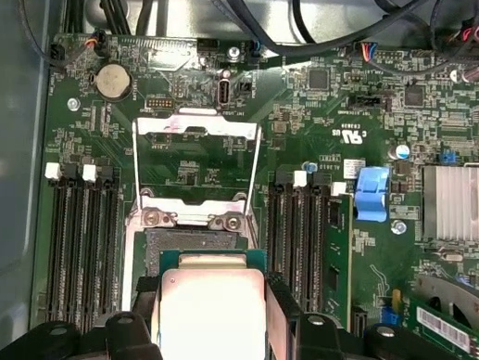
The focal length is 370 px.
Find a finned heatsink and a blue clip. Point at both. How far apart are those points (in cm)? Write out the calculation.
Finned heatsink: pixel (457, 203), depth ≈ 20.5 cm
Blue clip: pixel (371, 191), depth ≈ 21.1 cm
Gap across the image ≈ 4.7 cm
Depth gap = 21.1 - 20.5 = 0.6 cm
Total distance = √(gap across the image² + depth gap²) = √(4.7² + 0.6²) = 4.7 cm
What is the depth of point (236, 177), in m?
0.22
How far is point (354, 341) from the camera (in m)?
0.10
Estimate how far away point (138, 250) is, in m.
0.21
